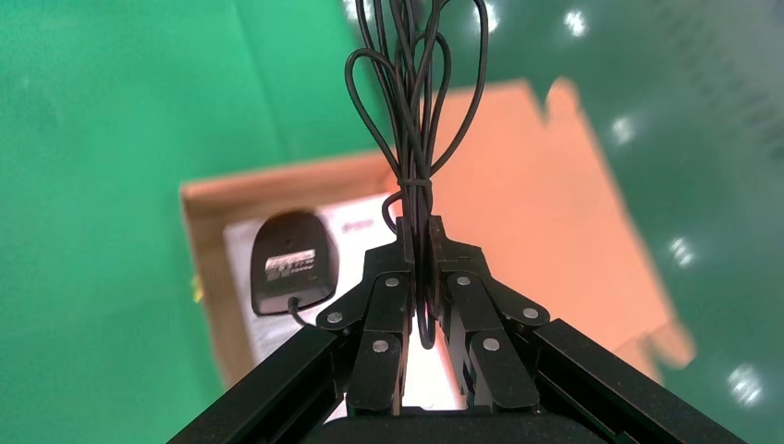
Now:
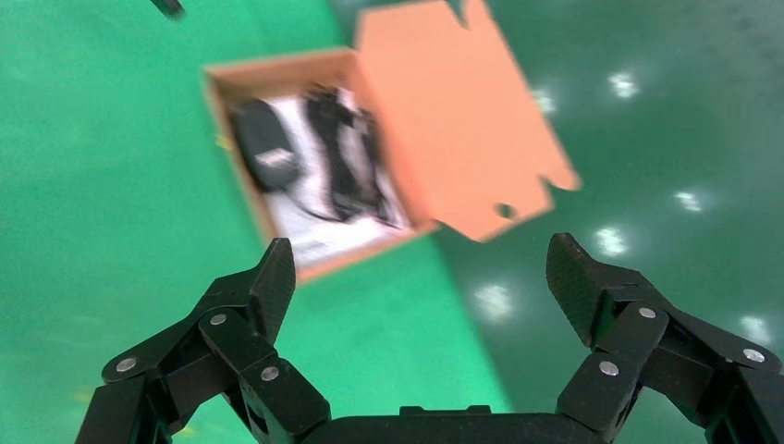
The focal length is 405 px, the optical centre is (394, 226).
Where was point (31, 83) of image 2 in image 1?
out of view
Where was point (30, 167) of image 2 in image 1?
out of view
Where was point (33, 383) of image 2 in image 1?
out of view
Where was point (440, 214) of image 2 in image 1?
out of view
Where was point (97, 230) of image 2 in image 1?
out of view
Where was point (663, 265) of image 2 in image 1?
out of view
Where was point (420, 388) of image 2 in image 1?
out of view
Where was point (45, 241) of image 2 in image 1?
out of view
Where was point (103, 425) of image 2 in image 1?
on the gripper
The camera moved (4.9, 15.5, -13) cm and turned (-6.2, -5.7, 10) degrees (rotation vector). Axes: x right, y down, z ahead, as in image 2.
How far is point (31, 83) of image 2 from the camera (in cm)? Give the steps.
Same point in image 1: out of view, so can't triangulate
Depth by eye: about 37.9 cm
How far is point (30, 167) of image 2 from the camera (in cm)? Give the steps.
Same point in image 1: out of view, so can't triangulate
Depth by eye: about 35.8 cm
